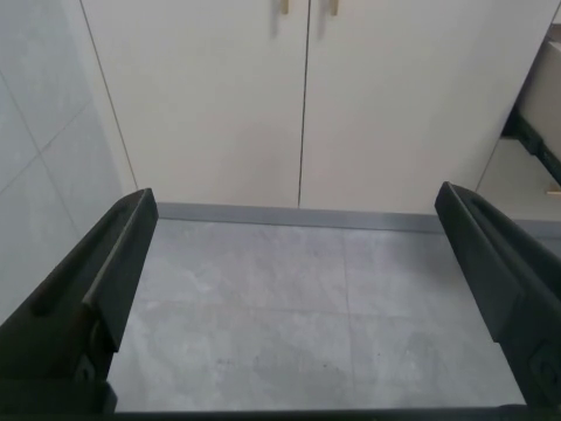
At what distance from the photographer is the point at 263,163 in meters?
0.869

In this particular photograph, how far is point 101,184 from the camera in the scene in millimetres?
815

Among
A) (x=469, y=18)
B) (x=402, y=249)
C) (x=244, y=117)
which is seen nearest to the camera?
(x=469, y=18)

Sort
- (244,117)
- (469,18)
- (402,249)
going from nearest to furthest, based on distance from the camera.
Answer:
(469,18) → (244,117) → (402,249)

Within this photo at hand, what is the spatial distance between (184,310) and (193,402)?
20.9 centimetres

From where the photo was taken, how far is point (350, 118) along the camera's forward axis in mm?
782

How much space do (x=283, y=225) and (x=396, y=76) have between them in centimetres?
50.6

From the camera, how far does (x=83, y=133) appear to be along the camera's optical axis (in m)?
0.742

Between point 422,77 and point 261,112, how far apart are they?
0.316 meters

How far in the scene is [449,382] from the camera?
734 mm

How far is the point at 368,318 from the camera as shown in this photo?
2.753 feet

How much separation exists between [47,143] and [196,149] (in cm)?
29.9

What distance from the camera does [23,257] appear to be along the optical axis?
0.595 meters

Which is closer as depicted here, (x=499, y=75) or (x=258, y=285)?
(x=499, y=75)

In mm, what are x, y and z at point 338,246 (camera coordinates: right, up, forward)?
(152, -96, 1019)

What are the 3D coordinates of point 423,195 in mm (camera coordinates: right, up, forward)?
(339, 35, 911)

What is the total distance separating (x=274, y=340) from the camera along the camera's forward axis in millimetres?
790

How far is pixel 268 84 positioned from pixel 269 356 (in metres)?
0.540

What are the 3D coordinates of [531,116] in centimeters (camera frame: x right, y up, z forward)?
(46.5, 17.5, 71.2)

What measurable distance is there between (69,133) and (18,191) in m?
0.167

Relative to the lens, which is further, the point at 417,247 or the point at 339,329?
the point at 417,247

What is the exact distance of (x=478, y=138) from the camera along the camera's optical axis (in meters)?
0.799
